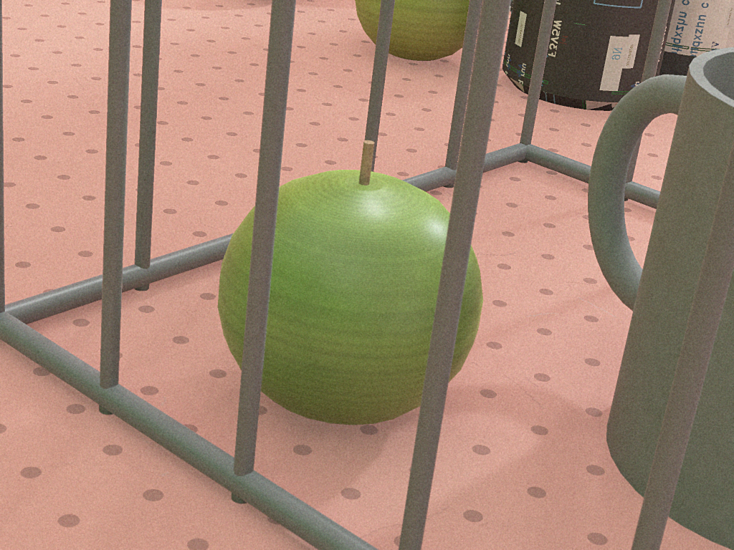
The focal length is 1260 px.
- excess range of the point at (x=591, y=234) relative to the point at (x=319, y=297) (millimetres): 73
- excess range of the point at (x=617, y=466) relative to the point at (x=208, y=539) (millimetres): 42
- excess range of the point at (x=550, y=11) relative to the point at (x=46, y=355) (millimetres): 161
- excess range of the point at (x=304, y=170) relative to the mug at pixel (x=671, y=286) (millimetres): 182
- direct distance the mug at pixel (x=671, y=286)–the point at (x=550, y=11) (millimetres): 216
